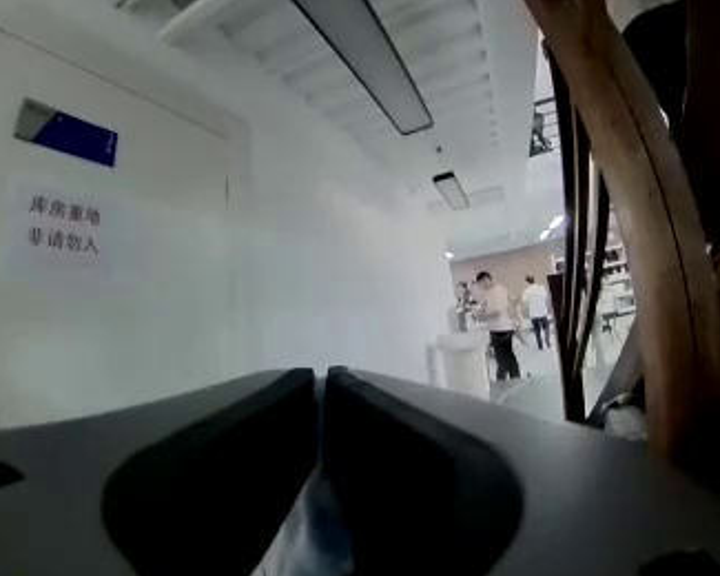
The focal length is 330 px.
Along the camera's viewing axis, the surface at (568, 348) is 233.6 centimetres out.
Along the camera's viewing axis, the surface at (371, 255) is 239.9 centimetres out.
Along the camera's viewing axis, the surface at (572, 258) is 167.3 centimetres out.
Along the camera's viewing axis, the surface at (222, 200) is 112.3 centimetres out.
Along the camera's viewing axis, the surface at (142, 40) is 78.4 centimetres out.
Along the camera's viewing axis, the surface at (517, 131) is 235.4 centimetres out.
